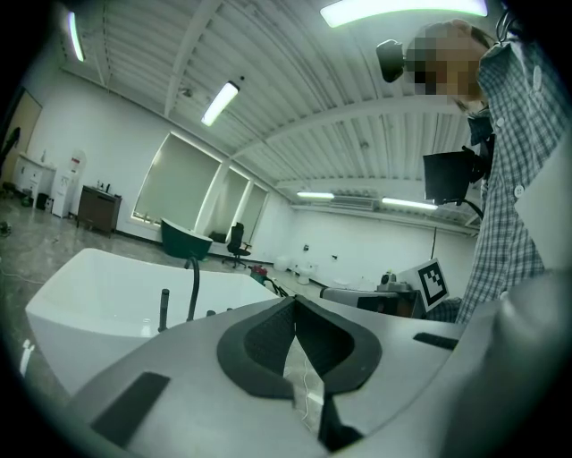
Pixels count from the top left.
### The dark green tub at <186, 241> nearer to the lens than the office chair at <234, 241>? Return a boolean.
true

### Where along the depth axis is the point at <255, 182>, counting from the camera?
447.0 cm

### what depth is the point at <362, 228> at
406.0 cm

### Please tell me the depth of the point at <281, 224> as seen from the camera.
561.6 cm

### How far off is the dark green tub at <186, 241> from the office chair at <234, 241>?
140.2 cm

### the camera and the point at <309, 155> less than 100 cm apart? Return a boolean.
false

